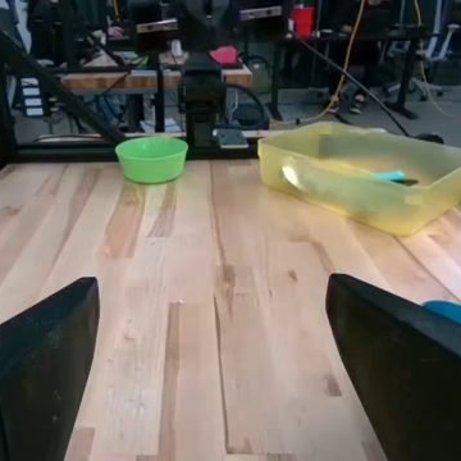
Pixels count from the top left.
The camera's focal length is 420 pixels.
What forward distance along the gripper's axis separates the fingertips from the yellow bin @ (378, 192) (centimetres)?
It's 38.2 cm.

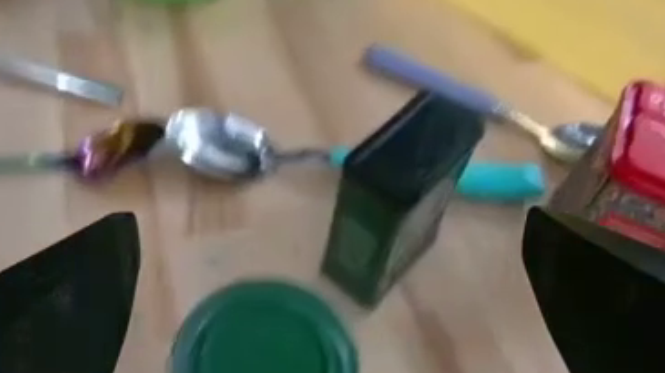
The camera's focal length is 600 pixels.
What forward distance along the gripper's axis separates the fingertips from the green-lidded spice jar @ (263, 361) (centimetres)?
It's 1.7 cm.

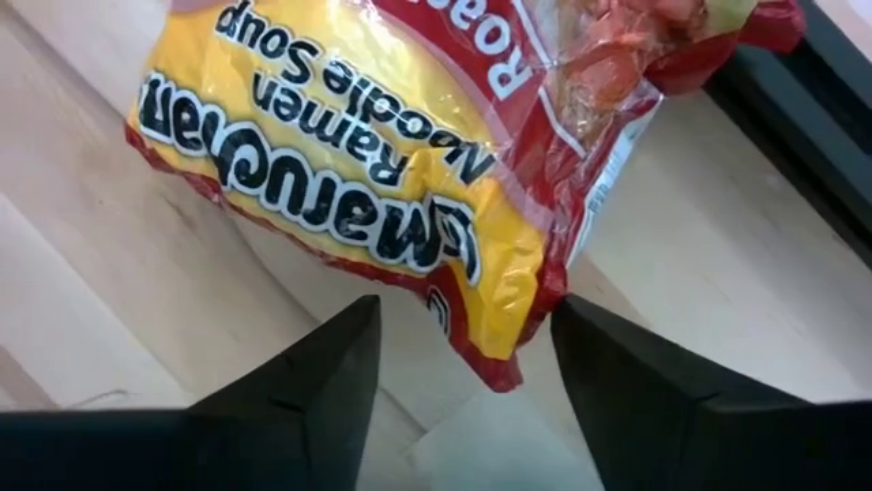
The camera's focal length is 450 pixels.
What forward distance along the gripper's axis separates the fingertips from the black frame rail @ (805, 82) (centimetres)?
It's 1.2 cm.

